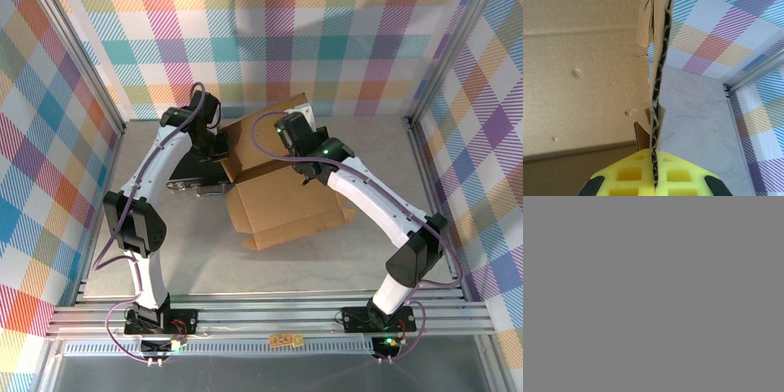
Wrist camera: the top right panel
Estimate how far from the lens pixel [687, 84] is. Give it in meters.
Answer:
0.567 m
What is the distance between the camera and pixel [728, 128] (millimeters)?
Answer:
540 mm
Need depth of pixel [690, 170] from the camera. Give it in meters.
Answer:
0.068 m
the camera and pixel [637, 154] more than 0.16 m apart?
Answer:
no
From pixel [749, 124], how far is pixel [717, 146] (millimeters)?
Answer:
196 mm
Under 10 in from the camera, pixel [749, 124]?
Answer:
no
